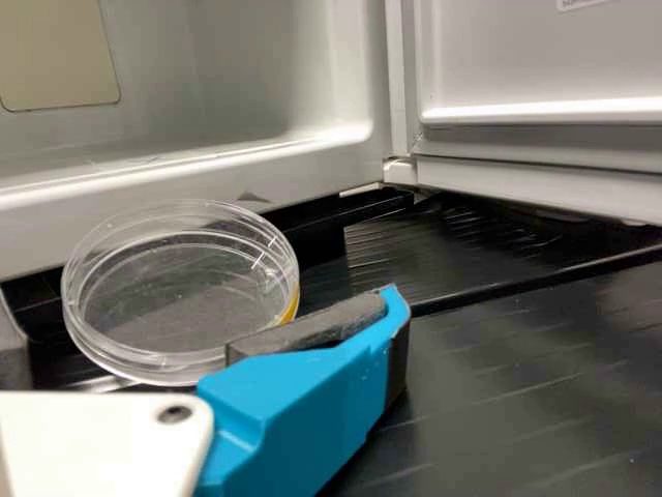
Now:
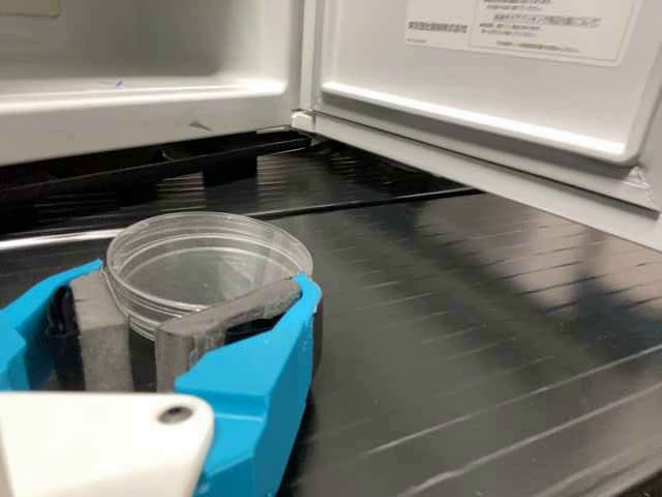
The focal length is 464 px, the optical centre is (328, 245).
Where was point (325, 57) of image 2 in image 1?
[421, 76]
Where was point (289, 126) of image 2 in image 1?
[381, 182]
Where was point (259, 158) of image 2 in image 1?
[346, 230]
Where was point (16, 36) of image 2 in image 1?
[71, 128]
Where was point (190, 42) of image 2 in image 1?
[257, 103]
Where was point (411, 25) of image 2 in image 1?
out of view
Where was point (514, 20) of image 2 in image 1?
out of view
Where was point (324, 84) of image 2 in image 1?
[424, 113]
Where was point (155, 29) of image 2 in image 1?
[221, 97]
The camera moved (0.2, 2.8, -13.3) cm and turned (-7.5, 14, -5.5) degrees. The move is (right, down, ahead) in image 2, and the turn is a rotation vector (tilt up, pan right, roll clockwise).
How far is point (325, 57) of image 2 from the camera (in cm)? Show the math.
In image 1: (421, 76)
Lens distortion: small
Corrected for the turn = (421, 76) rotated by (7.5, -14, 5.5) degrees = (328, 13)
Disparity in y = 13 - 57 = -44 px
Pixels from centre = 13 - 245 = -232 px
Depth = (focal length * move down - pixels from centre * move ahead) / disparity = (464 * 2.8 - (-232) * (-13.3)) / (-44) = (1299.2 - 3085.6) / (-44) = -1786.4 / (-44) = 40.6 cm
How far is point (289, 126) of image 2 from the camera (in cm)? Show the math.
In image 1: (381, 182)
Lens distortion: small
Corrected for the turn = (381, 182) rotated by (7.5, -14, 5.5) degrees = (276, 118)
Disparity in x = 276 - 289 = -13 px
Pixels from centre = 276 - 328 = -52 px
Depth = (focal length * move right - pixels from centre * move ahead) / disparity = (464 * 0.2 - (-52) * (-13.3)) / (-13) = (92.8 - 691.6) / (-13) = -598.8 / (-13) = 46.1 cm
